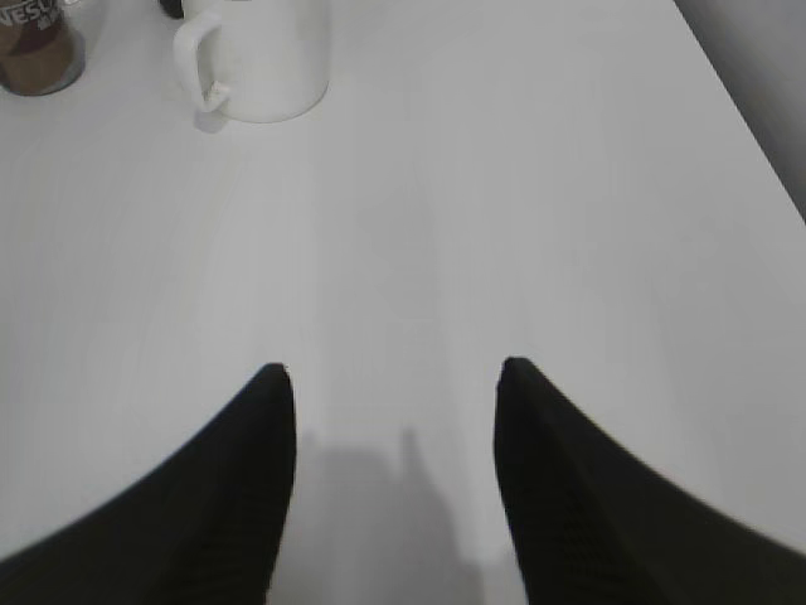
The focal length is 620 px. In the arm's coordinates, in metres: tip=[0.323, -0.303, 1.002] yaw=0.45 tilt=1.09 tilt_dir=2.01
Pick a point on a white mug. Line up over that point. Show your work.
White mug: pixel (258, 58)
Spot straight below the gripper: (392, 600)
Gap right in the image ~ -0.078 m
Gap up in the image ~ 0.287 m
Image right, in the arm's axes = (cos(yaw), sin(yaw)) = (cos(0.45), sin(0.45)) = (0.900, 0.435)
Image up, in the arm's axes = (-sin(yaw), cos(yaw)) = (-0.435, 0.900)
Move = gap right * image right + gap up * image up = -0.078 * (0.900, 0.435) + 0.287 * (-0.435, 0.900) = (-0.195, 0.224) m
Goal = tip + move = (0.323, -0.303) + (-0.195, 0.224) = (0.128, -0.079) m
Distance to move = sqrt((-0.195)**2 + 0.224**2) = 0.297 m
Already lined up (within 0.02 m)? 0.297 >= 0.02, so no
